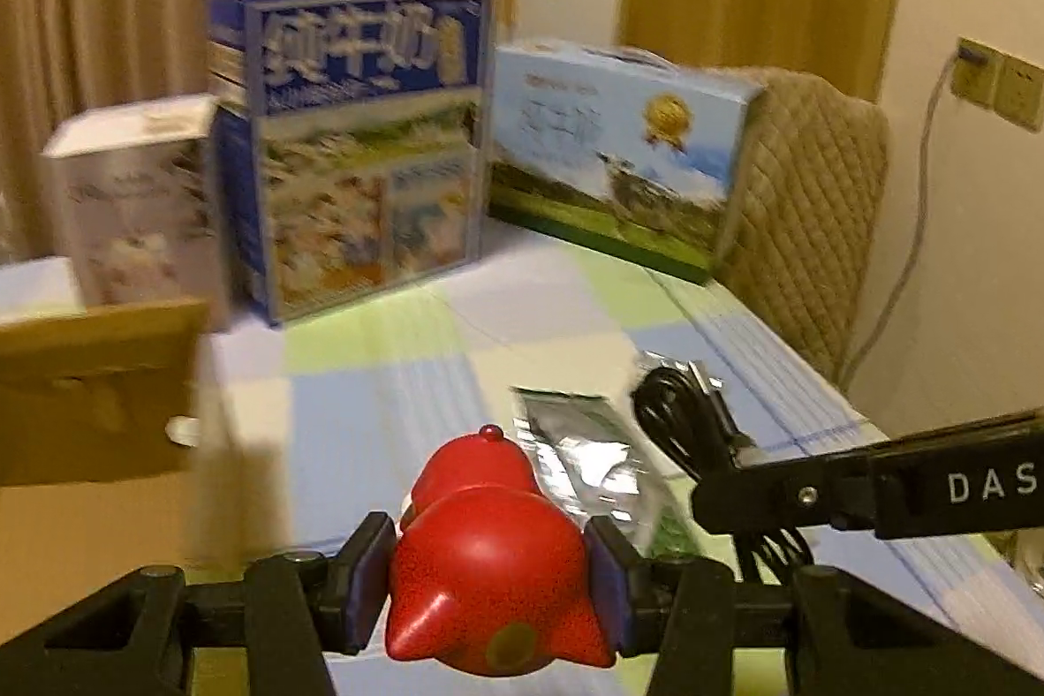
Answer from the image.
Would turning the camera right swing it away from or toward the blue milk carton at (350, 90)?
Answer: Away from.
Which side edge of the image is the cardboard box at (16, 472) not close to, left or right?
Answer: Right.
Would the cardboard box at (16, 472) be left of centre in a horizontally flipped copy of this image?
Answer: No.
